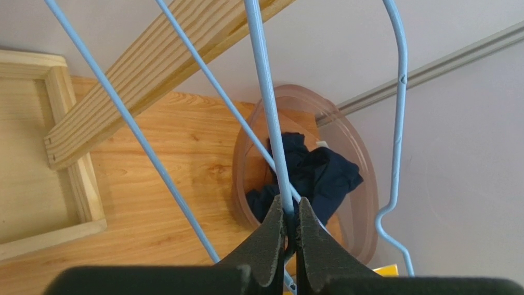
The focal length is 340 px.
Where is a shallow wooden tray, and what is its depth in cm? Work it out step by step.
Pixel: (29, 206)
Edges: (31, 53), (31, 251)
Size in the image = 251 − 53 = 198 px
True size ≈ 23.9 cm
Distance from the camera = focal length × true size ÷ size in the image = 340 × 23.9 ÷ 198 = 41.0 cm
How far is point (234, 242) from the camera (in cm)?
63.0
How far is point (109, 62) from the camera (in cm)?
48.3
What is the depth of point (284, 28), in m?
0.50
